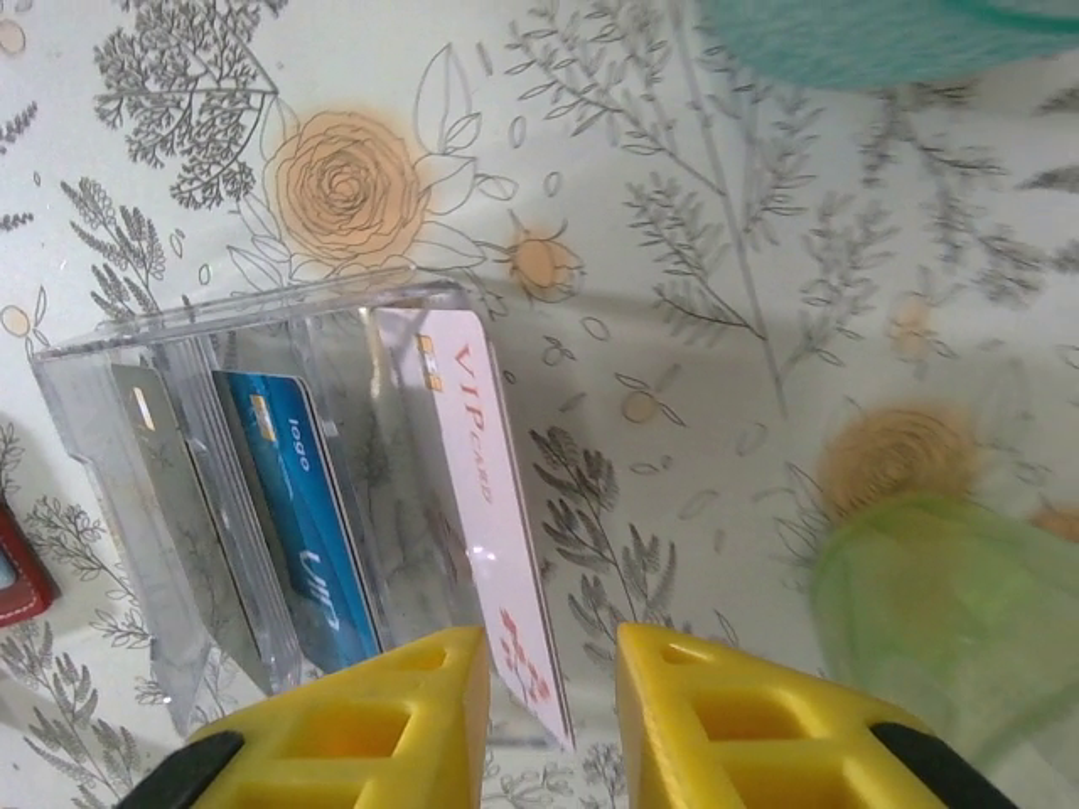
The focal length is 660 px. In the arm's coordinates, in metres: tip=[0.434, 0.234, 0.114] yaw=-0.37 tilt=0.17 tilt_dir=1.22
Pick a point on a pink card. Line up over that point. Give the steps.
Pink card: pixel (493, 513)
Going straight down, the gripper lands at: (547, 436)
Gap right in the picture ~ -0.011 m
Gap up in the picture ~ 0.004 m
Picture right, in the arm's axes = (cos(yaw), sin(yaw)) = (cos(-0.37), sin(-0.37)) = (0.932, -0.362)
Picture up, in the arm's axes = (-sin(yaw), cos(yaw)) = (0.362, 0.932)
Move = gap right * picture right + gap up * picture up = -0.011 * (0.932, -0.362) + 0.004 * (0.362, 0.932) = (-0.009, 0.008) m
Target = tip + move = (0.434, 0.234) + (-0.009, 0.008) = (0.425, 0.242) m
Length of the move = sqrt((-0.009)**2 + 0.008**2) = 0.012 m
Lined up before moving (within 0.02 m)? 0.012 < 0.02, so yes
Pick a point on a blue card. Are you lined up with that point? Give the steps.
Blue card: pixel (334, 627)
Going straight down, the gripper lands at: (547, 436)
Gap right in the picture ~ -0.052 m
Gap up in the picture ~ -0.034 m
Picture right, in the arm's axes = (cos(yaw), sin(yaw)) = (cos(-0.37), sin(-0.37)) = (0.932, -0.362)
Picture up, in the arm's axes = (-sin(yaw), cos(yaw)) = (0.362, 0.932)
Move = gap right * picture right + gap up * picture up = -0.052 * (0.932, -0.362) + (-0.034) * (0.362, 0.932) = (-0.061, -0.013) m
Target = tip + move = (0.434, 0.234) + (-0.061, -0.013) = (0.373, 0.221) m
Length of the move = sqrt((-0.061)**2 + (-0.013)**2) = 0.062 m
Lined up (within 0.02 m)? 0.062 >= 0.02, so no
